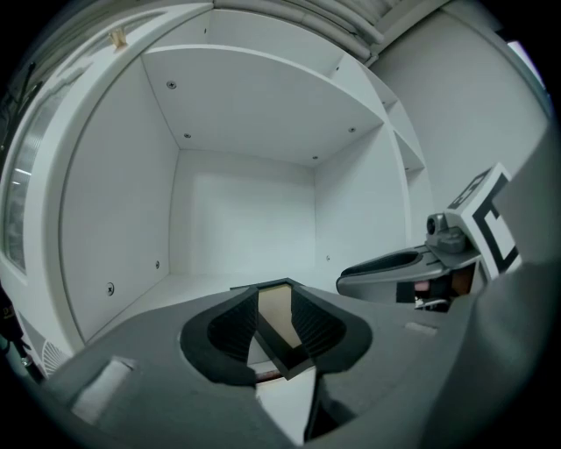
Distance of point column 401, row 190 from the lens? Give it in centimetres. About 16.9 centimetres
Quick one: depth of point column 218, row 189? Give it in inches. About 11.8 inches
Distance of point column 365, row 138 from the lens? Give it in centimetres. About 21.7 centimetres
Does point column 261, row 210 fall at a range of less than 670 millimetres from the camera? Yes
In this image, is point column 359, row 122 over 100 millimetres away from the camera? Yes
